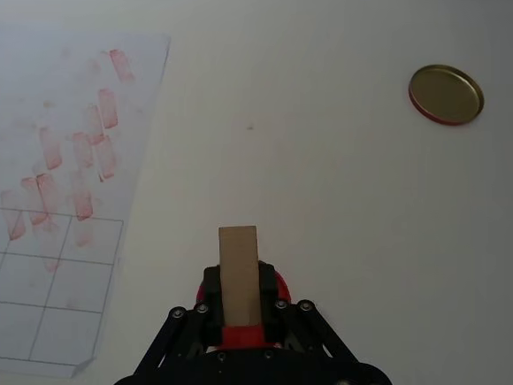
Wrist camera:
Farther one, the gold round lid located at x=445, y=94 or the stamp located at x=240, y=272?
The gold round lid.

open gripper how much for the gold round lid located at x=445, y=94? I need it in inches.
2.6 in.

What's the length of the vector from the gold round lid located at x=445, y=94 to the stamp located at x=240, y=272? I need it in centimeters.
27.5 cm.

